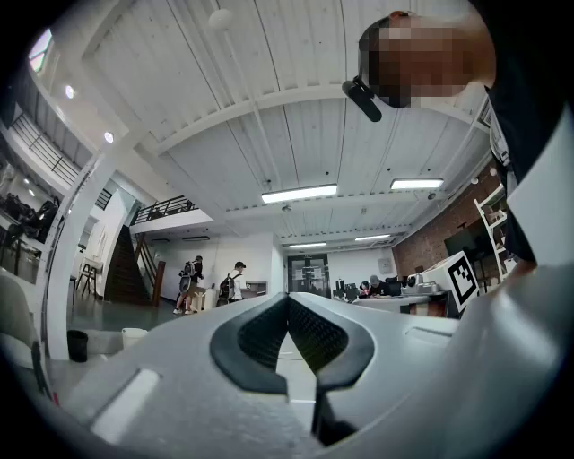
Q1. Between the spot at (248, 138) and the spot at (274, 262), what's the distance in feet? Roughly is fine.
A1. 12

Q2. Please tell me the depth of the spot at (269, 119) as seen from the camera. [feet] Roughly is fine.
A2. 5

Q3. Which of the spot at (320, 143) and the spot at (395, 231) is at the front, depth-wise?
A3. spot at (320, 143)

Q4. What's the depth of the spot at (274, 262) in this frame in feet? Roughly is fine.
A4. 14

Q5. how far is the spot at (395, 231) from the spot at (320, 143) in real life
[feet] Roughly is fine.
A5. 15

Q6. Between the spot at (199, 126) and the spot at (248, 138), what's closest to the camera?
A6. spot at (199, 126)

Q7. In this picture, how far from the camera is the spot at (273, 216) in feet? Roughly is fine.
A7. 12

